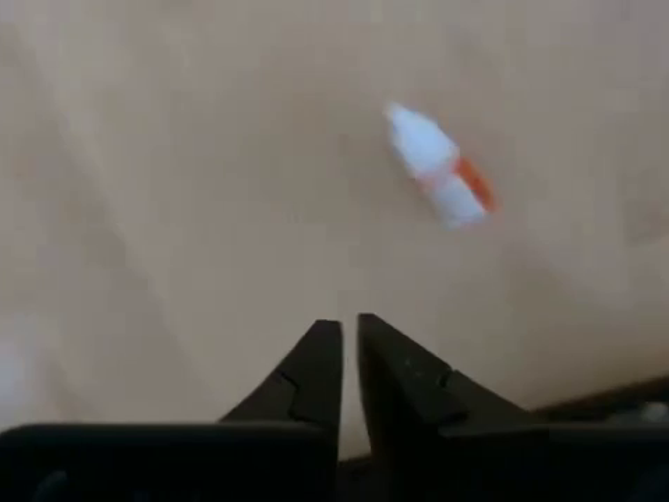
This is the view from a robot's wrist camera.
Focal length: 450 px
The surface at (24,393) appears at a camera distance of 198 mm.
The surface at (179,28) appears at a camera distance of 150 mm.
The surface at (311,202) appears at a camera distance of 175 mm.
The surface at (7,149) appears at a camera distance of 160 mm.
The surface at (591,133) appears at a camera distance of 172 mm.
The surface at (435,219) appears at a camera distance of 180 mm.
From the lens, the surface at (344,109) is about 163 mm away.
